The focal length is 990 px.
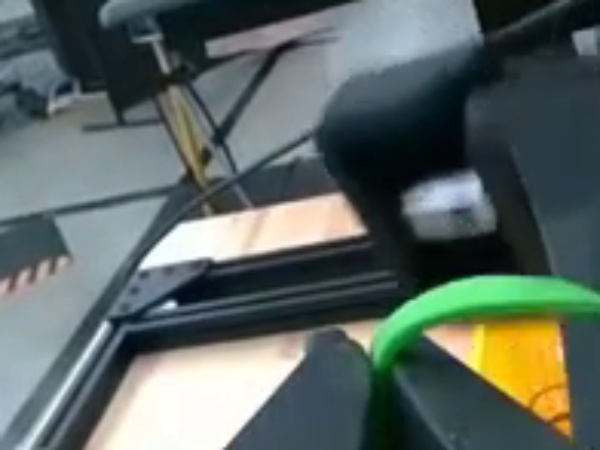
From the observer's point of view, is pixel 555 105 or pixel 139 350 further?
pixel 139 350

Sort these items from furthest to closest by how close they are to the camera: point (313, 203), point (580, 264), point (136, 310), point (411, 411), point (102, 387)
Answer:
point (313, 203) → point (136, 310) → point (102, 387) → point (580, 264) → point (411, 411)

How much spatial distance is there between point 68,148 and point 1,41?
5.386 ft

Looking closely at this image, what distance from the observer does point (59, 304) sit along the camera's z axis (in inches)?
107.61

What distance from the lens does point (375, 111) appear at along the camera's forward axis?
198 mm

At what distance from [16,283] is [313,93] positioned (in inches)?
46.31

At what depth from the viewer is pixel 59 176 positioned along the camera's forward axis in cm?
369.0

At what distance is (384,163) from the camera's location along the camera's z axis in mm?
200

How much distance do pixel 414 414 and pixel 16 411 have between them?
7.732ft

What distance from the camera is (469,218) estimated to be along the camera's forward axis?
7.96 inches

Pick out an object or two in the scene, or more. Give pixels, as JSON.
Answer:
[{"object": "bright green rubber band", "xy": [525, 319]}]

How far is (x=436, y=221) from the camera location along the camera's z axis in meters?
0.206

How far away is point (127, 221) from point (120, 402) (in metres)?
2.530

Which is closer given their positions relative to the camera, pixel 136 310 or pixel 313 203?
pixel 136 310

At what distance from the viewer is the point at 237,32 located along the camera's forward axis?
968 mm

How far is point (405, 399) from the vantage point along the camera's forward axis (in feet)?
0.289

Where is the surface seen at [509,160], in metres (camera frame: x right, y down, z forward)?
(0.036, -0.011, 0.170)

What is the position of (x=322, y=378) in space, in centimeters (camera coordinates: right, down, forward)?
(0.2, 1.4, 9.1)
